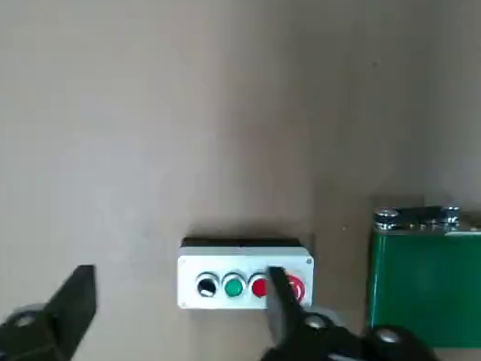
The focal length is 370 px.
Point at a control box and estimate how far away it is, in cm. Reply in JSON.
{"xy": [245, 271], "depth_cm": 45.6}
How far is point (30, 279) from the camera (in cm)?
52.8
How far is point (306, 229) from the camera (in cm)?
51.5
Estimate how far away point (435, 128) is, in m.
0.497
